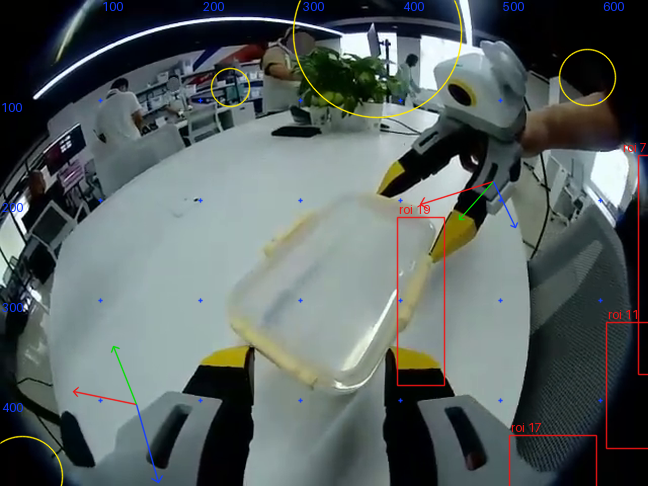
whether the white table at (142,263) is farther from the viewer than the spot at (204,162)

No.

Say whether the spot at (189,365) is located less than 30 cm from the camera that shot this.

Yes.

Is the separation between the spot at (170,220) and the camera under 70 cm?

Yes.

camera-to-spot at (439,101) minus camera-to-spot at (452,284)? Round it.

From the viewpoint, the spot at (439,101) is farther than the spot at (452,284) by approximately 204 cm.

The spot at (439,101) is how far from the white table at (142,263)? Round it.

Going straight from the white table at (142,263) to the spot at (439,101) covers 362 cm.

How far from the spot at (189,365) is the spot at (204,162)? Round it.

In the real scene, the spot at (204,162) and the spot at (189,365) are separated by 58 cm, point to point.

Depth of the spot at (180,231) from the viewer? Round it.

The spot at (180,231) has a depth from the camera of 30 cm.

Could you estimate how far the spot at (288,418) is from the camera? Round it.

The distance from the camera to the spot at (288,418) comes out to 13 cm.

